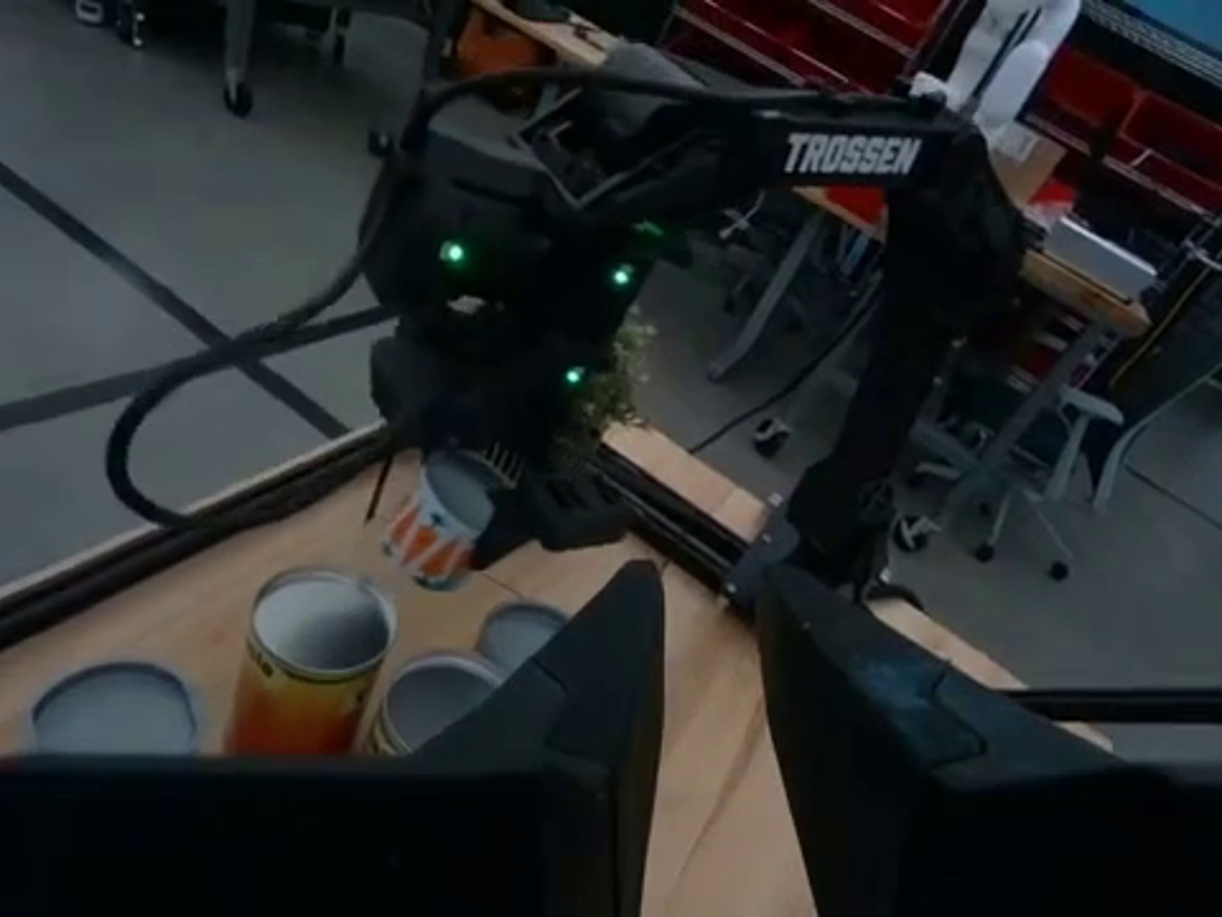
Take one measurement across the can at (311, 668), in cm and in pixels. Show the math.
True span: about 5.7 cm
Opposite edges: (249, 654), (373, 682)
Span in pixels = sqrt((373 - 249)^2 + (682 - 654)^2) = 127 px
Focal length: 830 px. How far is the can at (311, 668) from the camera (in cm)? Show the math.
Distance from the camera = focal length * true span / span in pixels = 830 * 5.7 / 127 = 37.3 cm
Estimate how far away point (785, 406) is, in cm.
328.7
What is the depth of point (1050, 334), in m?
2.811
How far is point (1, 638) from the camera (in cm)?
45.8
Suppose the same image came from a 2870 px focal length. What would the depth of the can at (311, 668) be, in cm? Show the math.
Distance from the camera = focal length * true span / span in pixels = 2870 * 5.7 / 127 = 128.8 cm
